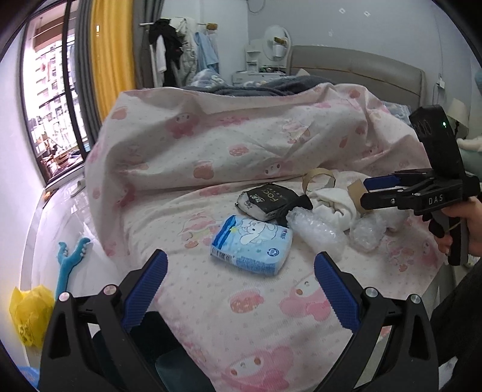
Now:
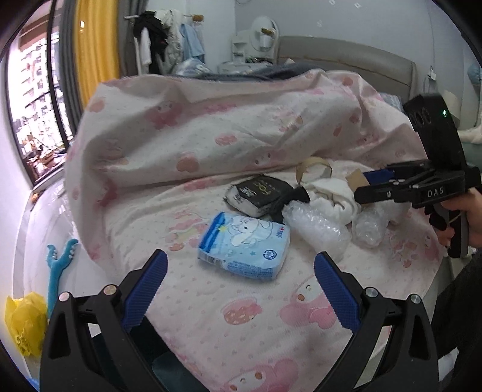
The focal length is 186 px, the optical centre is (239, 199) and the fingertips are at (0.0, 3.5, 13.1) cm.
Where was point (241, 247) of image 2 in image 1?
[249, 245]
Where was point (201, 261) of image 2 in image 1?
[213, 257]
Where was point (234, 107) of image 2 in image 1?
[247, 120]
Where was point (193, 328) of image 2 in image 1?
[202, 316]
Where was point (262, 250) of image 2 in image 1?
[267, 248]
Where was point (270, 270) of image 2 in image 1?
[273, 265]
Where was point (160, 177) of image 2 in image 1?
[178, 182]
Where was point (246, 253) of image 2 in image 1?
[252, 250]
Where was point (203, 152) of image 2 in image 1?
[218, 162]
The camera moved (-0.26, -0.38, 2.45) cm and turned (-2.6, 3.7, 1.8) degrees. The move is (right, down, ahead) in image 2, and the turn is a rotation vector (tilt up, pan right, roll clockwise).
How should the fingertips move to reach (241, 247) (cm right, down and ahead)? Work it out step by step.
In image 1: (249, 245)
Lens distortion: small
Without the rotation = (249, 245) rotated by (2.6, -3.7, -1.8) degrees = (238, 236)
Disparity in y = 236 − 247 = -11 px
Pixels from centre = 236 − 199 = 37 px
Depth = (focal length × move down − pixels from centre × move ahead) / disparity = (186 × (-0.38) − 37 × 2.45) / (-11) = (-70.68 − 90.65) / (-11) = -161.33 / (-11) = 14.7 cm
Right of the camera = (x − centre x) × depth / focal length = (241 − 239) × 14.7 / 186 = 0.2 cm
Down from the camera = (y − centre y) × depth / focal length = (247 − 199) × 14.7 / 186 = 3.8 cm
Offset = (right, down, depth) − fingertips = (0.2, 3.8, 14.7) − (0.0, 3.5, 13.1) = (0.2, 0.3, 1.6) cm
Is that point where the fingertips would close? maybe
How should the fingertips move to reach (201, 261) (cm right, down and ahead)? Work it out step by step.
In image 1: (213, 257)
Lens distortion: too large to triangulate
Depth by eye ≈ 16.3 cm
Right of the camera ≈ -3.5 cm
Down from the camera ≈ 5.7 cm
Offset = (right, down, depth) − fingertips = (-3.5, 5.7, 16.3) − (0.0, 3.5, 13.1) = (-3.5, 2.2, 3.2) cm
Is that point where the fingertips would close? no
